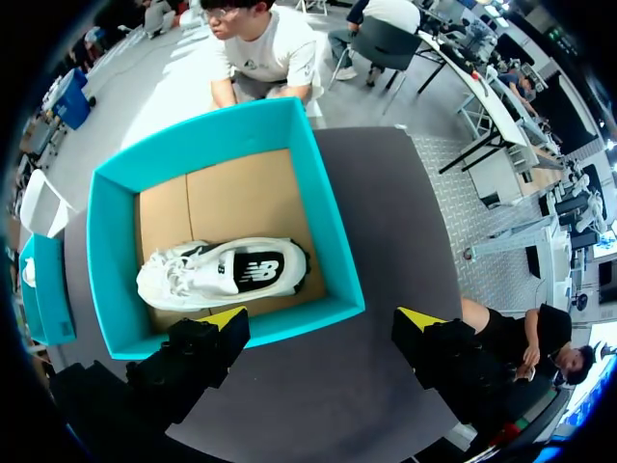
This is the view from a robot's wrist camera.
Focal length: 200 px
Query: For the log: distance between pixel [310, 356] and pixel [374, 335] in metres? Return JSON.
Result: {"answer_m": 0.126}
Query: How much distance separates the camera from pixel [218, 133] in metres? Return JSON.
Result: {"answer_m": 0.256}
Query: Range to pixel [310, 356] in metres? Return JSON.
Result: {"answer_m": 0.318}
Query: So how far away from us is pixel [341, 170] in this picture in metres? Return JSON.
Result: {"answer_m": 0.394}
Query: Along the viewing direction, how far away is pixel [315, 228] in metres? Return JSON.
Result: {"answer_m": 0.311}
